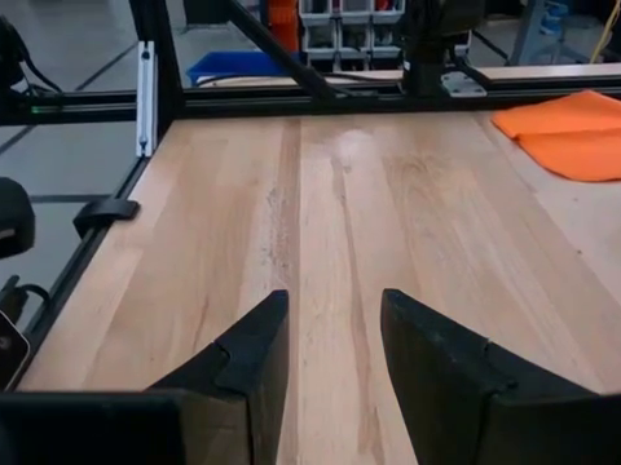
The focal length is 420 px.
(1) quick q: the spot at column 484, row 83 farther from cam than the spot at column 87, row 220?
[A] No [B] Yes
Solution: B
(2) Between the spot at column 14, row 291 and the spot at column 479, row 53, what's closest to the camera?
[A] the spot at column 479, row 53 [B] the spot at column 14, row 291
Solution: B
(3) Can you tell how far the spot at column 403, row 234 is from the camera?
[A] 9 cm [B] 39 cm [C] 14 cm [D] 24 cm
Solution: B
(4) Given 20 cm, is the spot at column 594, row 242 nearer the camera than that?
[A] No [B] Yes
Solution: A
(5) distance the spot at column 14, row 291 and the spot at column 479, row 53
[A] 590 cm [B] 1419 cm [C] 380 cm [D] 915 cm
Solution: C
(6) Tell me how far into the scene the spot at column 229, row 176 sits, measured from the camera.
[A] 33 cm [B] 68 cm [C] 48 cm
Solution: C
